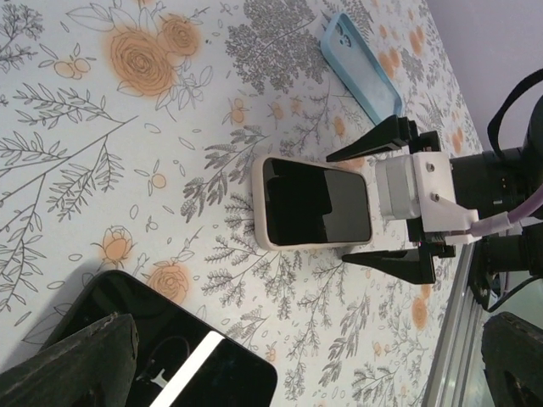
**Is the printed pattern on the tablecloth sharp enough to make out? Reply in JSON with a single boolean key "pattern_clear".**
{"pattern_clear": true}

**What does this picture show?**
A black robot gripper reaches in from the right around a dark-screened, phone-like device in a pale case, on a floral tablecloth with a light blue case and a large glossy black object nearby.

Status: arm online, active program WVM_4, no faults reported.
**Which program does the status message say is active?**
The active program is WVM_4.

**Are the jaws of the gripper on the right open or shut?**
Open

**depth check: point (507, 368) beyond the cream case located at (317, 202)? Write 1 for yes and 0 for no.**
0

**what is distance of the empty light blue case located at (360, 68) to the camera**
0.437 metres

